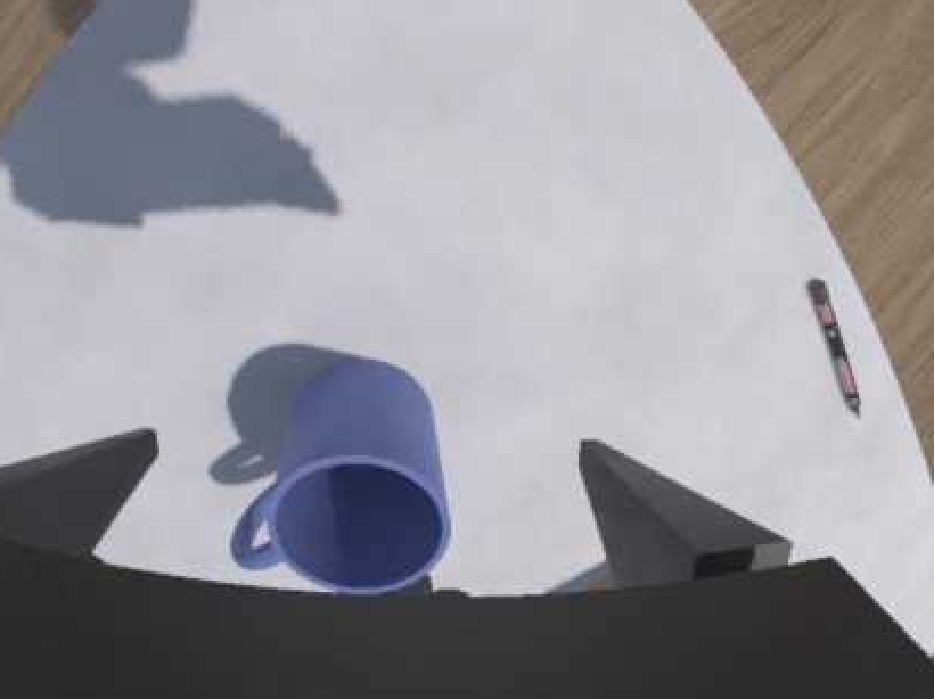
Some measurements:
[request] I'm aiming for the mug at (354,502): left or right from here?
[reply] The mug at (354,502) lies to the gripper's left.
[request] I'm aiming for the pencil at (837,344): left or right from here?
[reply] The pencil at (837,344) lies to the gripper's right.
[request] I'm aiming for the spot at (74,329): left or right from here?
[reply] The spot at (74,329) lies to the gripper's left.
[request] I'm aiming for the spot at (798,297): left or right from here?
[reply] The spot at (798,297) lies to the gripper's right.
